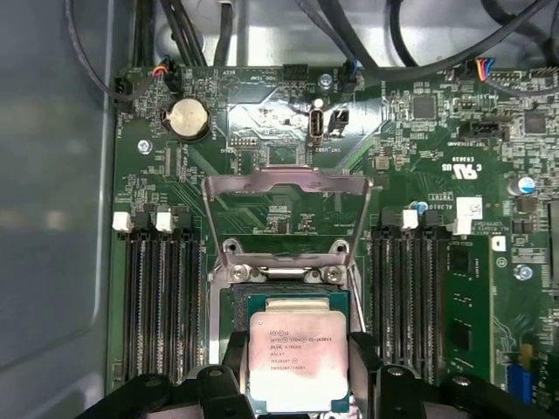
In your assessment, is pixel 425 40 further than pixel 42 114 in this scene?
Yes

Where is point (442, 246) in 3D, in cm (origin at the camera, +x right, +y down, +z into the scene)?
(8.1, 1.6, 16.9)

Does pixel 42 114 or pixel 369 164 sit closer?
pixel 42 114

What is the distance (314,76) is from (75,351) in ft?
0.577

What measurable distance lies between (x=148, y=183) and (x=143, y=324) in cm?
7.2

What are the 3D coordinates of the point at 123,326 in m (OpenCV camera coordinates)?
(-0.077, 0.057, 0.173)

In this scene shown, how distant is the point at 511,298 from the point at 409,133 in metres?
0.099

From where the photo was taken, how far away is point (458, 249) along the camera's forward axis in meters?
0.158

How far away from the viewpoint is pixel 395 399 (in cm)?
9.3

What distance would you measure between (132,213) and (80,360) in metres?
0.072

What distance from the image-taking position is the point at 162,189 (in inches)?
7.08

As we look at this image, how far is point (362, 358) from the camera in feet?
0.416

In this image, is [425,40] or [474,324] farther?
[425,40]

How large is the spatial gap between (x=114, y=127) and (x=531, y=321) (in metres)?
0.237

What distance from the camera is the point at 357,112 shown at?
181 millimetres

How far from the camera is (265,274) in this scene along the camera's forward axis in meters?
0.171

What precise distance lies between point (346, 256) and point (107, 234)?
12.2 cm

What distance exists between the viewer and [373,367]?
118 mm

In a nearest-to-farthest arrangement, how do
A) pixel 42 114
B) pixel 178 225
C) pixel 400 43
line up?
1. pixel 42 114
2. pixel 178 225
3. pixel 400 43

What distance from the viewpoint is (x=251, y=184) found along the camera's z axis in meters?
0.179

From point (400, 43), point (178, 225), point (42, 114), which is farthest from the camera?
point (400, 43)

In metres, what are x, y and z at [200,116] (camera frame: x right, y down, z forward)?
(-0.039, -0.049, 0.176)

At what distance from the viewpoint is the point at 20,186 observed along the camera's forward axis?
120 millimetres
